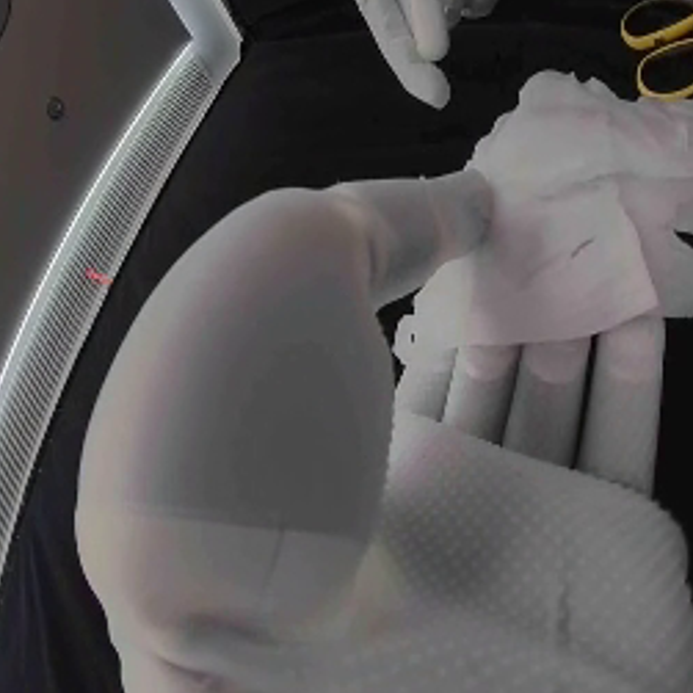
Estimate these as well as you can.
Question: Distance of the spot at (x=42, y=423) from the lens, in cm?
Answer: 104.3 cm, roughly.

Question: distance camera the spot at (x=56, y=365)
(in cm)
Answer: It's about 105.7 cm away.

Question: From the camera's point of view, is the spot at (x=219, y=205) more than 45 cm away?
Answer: yes

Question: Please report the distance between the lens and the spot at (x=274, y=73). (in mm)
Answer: Roughly 1146 mm from the viewpoint.

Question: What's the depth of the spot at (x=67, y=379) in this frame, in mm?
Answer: I'd say 1094 mm.

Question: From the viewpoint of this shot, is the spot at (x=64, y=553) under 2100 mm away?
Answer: yes

